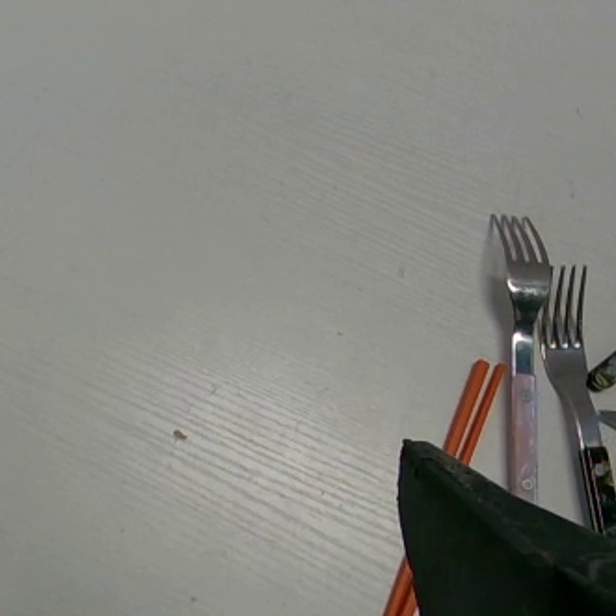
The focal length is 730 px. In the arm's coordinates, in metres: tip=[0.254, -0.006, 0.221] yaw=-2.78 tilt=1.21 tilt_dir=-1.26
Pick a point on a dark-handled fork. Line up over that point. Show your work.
Dark-handled fork: at (561, 334)
Going straight down, the gripper lands at: (157, 548)
Offset right in the picture ≈ 0.216 m
Offset up in the picture ≈ 0.115 m
Picture right, in the arm's axes = (cos(yaw), sin(yaw)) = (cos(-2.78), sin(-2.78)) = (-0.935, -0.354)
Picture up, in the arm's axes = (-sin(yaw), cos(yaw)) = (0.354, -0.935)
Move = offset right * picture right + offset up * picture up = 0.216 * (-0.935, -0.354) + 0.115 * (0.354, -0.935) = (-0.161, -0.184) m
Target = tip + move = (0.254, -0.006) + (-0.161, -0.184) = (0.093, -0.190) m
Length of the move = sqrt((-0.161)^2 + (-0.184)^2) = 0.244 m
Lined up to begin with (within 0.02 m)? 0.244 >= 0.02, so no
